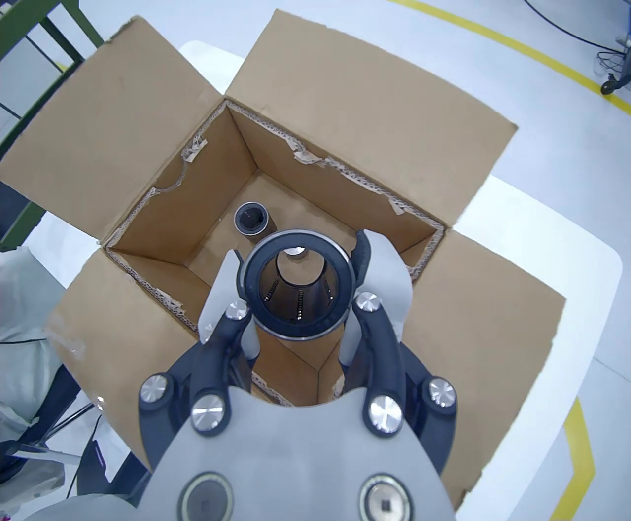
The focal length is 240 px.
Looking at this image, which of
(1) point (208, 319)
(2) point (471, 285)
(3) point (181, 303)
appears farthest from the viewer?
(3) point (181, 303)

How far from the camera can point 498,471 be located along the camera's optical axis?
312 millimetres

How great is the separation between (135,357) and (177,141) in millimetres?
236

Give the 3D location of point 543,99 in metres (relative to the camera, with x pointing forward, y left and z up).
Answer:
(1.101, -1.248, 0.805)

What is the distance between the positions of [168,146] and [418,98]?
27.7 centimetres

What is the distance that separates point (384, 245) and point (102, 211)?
0.298m

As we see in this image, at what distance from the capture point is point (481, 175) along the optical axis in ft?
0.723

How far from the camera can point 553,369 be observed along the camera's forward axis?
33.1cm

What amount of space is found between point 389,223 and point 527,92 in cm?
157.4

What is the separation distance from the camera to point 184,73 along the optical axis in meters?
0.253

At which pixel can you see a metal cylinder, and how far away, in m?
(297, 329), 0.100 m

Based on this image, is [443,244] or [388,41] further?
[388,41]

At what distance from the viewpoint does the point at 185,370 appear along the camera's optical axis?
7.8 centimetres

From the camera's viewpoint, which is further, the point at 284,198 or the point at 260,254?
the point at 284,198

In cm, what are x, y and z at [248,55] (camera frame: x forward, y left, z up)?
(27.0, 7.1, 23.4)

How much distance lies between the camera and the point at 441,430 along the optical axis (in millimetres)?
63

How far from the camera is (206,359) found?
73 millimetres

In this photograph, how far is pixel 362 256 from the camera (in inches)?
4.09
